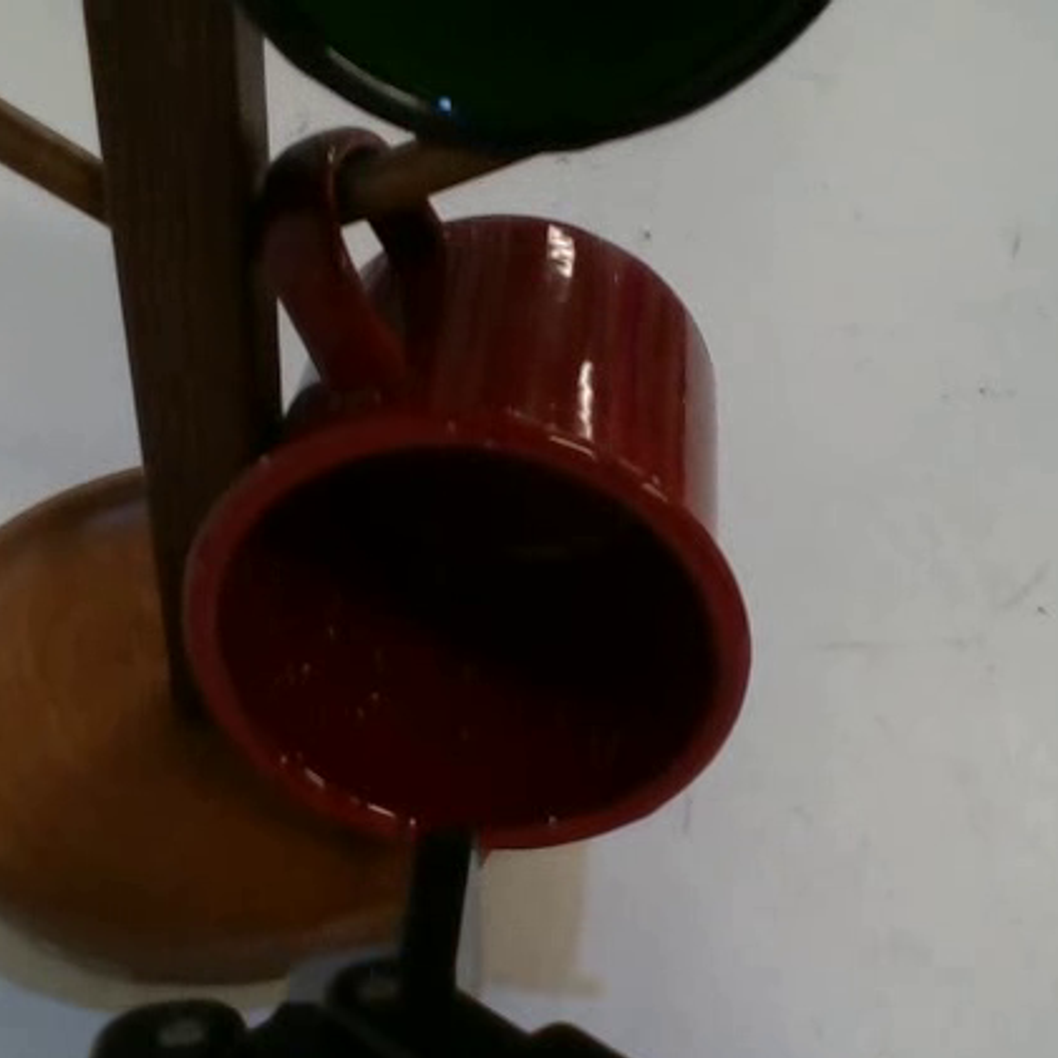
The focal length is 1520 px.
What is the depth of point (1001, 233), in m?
0.548
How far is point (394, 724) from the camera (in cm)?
31.4
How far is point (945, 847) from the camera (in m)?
0.354
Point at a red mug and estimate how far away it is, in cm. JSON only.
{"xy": [467, 610], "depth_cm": 34.1}
